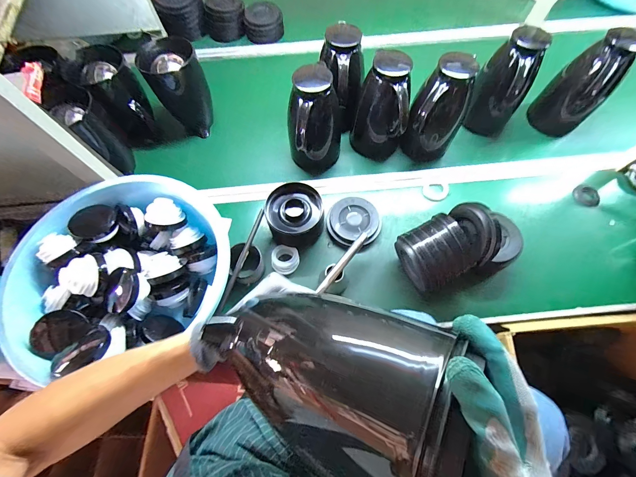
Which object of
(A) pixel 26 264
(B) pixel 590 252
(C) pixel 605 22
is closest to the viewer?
(A) pixel 26 264

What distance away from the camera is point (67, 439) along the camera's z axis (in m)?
0.26

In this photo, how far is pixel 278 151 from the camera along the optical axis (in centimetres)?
81.6

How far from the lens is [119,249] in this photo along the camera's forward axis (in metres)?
0.56

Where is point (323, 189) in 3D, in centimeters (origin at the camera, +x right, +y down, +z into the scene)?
(1.3, -11.7, 65.8)

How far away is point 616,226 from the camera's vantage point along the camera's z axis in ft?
2.10

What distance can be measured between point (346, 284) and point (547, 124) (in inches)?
28.09

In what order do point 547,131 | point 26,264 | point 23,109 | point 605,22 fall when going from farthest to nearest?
point 605,22 > point 547,131 > point 26,264 > point 23,109

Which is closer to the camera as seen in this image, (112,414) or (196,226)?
(112,414)

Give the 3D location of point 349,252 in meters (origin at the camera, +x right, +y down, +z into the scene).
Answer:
(0.062, 0.027, 0.551)

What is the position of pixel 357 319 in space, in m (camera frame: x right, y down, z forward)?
(0.061, 0.123, 0.423)

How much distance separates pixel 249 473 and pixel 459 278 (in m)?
0.46

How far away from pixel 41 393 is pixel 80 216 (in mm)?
362

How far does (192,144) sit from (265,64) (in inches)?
11.32

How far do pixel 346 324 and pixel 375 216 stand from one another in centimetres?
28.8

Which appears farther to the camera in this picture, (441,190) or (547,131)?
(547,131)

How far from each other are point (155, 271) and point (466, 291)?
63.1 centimetres

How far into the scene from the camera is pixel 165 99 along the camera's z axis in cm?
69.9

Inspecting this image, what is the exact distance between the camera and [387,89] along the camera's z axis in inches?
22.63

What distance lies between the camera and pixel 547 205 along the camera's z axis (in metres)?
0.68

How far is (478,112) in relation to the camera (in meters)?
0.72

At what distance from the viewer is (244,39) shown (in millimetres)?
949

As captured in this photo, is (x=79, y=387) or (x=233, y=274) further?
(x=233, y=274)
